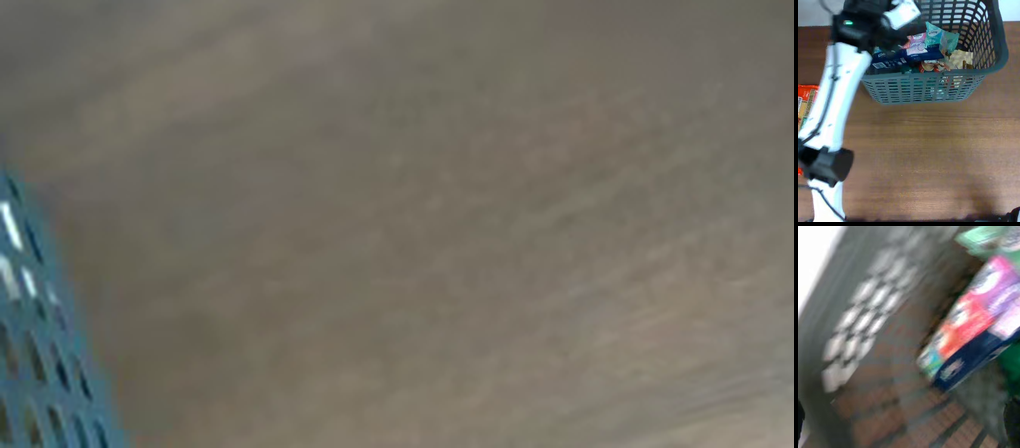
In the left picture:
Work out which of pixel (x=152, y=211) and pixel (x=560, y=425) is closer to the camera. -> pixel (x=560, y=425)
Work out which of pixel (x=189, y=22) and pixel (x=408, y=348) is closer to the camera. -> pixel (x=408, y=348)
Camera-to-pixel (x=592, y=26) range, in inches? A rough figure will do. -> ~21 inches
For the log: distance between pixel (x=408, y=348) and pixel (x=552, y=443), in inches? A rough figure will do. -> ~3 inches
How long would a straight line from pixel (x=592, y=26) to pixel (x=152, y=211) be, in inches? A rough figure will do. -> ~10 inches
Distance of pixel (x=739, y=57) from camera < 10 inches? True or false? -> false
